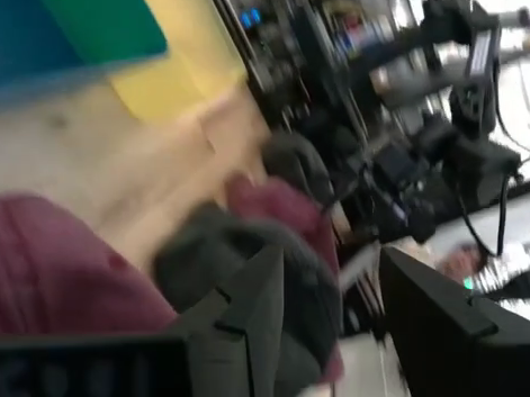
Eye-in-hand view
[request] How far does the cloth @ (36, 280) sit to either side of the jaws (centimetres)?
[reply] left 10.3
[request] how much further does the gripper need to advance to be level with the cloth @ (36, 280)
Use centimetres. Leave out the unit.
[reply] 1.1
